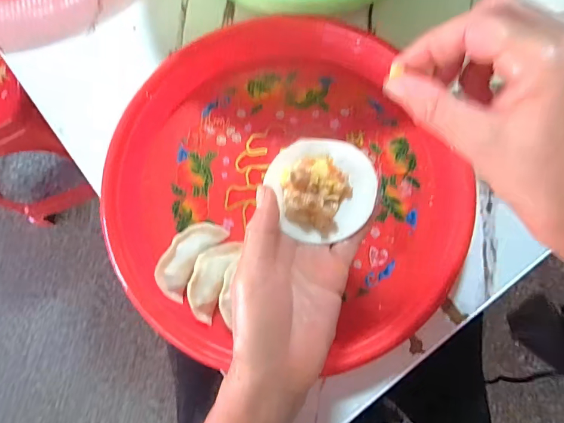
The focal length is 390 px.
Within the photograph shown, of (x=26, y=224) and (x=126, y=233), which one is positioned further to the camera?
(x=26, y=224)

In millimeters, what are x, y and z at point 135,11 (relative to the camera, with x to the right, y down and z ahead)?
(-152, -208, 407)

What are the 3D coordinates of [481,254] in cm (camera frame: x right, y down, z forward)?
(18.1, 3.9, 35.7)

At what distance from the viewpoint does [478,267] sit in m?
0.355

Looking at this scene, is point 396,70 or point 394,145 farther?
point 394,145

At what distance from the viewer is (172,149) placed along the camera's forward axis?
1.236 ft

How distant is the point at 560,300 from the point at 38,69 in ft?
1.628

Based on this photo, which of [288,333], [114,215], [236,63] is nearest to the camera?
[288,333]

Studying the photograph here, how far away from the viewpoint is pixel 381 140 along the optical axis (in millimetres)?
374

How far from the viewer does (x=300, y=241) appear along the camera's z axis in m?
0.266

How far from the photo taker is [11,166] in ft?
3.509

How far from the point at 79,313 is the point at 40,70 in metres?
0.790

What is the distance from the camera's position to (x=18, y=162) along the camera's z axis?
1.084 metres

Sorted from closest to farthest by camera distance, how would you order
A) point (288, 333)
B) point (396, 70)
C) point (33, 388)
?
point (396, 70), point (288, 333), point (33, 388)

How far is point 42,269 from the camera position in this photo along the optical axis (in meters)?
1.035

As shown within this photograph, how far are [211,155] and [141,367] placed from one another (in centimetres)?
79.1

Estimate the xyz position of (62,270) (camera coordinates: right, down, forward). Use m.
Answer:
(-0.577, 0.156, 1.031)

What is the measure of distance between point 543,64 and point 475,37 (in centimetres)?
3.3

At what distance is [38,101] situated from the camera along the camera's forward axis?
1.292 ft

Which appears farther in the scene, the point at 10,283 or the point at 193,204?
the point at 10,283

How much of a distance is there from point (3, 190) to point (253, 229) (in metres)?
1.067

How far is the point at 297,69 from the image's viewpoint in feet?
1.268

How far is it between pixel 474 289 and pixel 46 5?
0.510 meters
